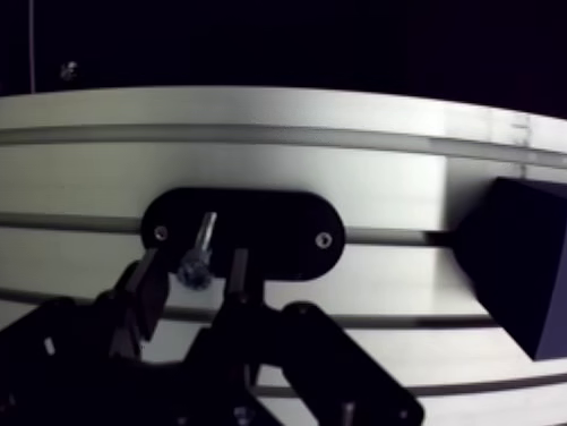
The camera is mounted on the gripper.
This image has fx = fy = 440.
Please tell me the depth of the spot at pixel (x=35, y=76) as seen from the camera. Round it. 21 cm
Please tell me the depth of the dark block at (x=563, y=266) as seen from the camera. Round it. 16 cm
Please tell me the depth of the spot at pixel (x=362, y=260) as seen from the camera. Round it. 23 cm
Please tell me the depth of the spot at pixel (x=281, y=392) as seen from the camera. Round it. 25 cm
Please tell me the depth of the spot at pixel (x=342, y=250) as seen from the camera. Round it. 22 cm
Please tell me the depth of the spot at pixel (x=405, y=254) as seen from the camera. Round it. 23 cm
What's the spatial distance between the spot at pixel (x=35, y=76) and the spot at pixel (x=342, y=250)? Round it. 20 cm
